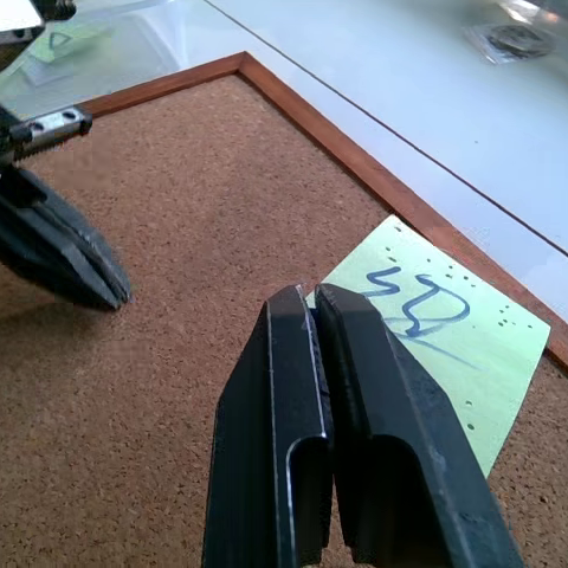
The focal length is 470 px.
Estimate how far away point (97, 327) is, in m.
0.20
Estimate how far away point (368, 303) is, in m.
0.09
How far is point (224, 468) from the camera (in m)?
0.06
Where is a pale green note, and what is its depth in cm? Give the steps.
Location: (479, 343)
Edge pixels: (375, 230), (519, 404)
Size in pixels = √((519 − 375)² + (404 − 230)²) = 226 px
Real size ≈ 10.2 cm
Depth = focal length × real size / size in pixels = 470 × 10.2 / 226 = 21.2 cm
